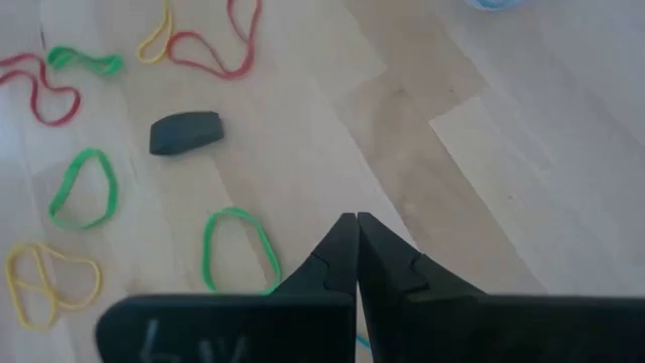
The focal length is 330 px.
Input: Of the red strip at <21, 56> and the small black block at <184, 131>, which is a longer way from the camera? Use a full sentence.
Output: Comparing the small black block at <184, 131> and the red strip at <21, 56>, the more distant object is the red strip.
Input: For my lab report, what is the width of the small black block at <184, 131>? Use a full sentence.
Output: The small black block at <184, 131> has a width of 0.025 m.
Input: In the real world, how long is the small black block at <184, 131>? Use a full sentence.
Output: The physical length of the small black block at <184, 131> comes to roughly 0.050 m.
